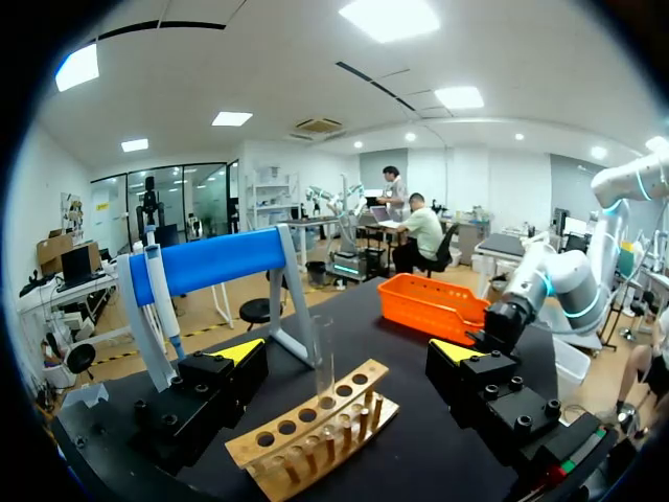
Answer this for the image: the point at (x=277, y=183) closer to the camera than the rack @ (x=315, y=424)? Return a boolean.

false

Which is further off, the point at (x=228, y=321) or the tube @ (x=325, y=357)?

Comparing the point at (x=228, y=321) with the tube @ (x=325, y=357), the object at greater depth is the point at (x=228, y=321).

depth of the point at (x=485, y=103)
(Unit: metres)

The estimated depth of the point at (x=485, y=103) from the camera is 2.07 m.

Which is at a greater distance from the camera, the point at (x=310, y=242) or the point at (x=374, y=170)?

Looking at the point at (x=310, y=242) and the point at (x=374, y=170), the one further back is the point at (x=374, y=170).

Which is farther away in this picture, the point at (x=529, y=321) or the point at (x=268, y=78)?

Of the point at (x=529, y=321) and the point at (x=268, y=78), the camera is farther from the point at (x=268, y=78).

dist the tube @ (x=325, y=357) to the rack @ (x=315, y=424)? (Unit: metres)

From the tube @ (x=325, y=357) to the rack @ (x=315, y=424) it is 0.09 m.

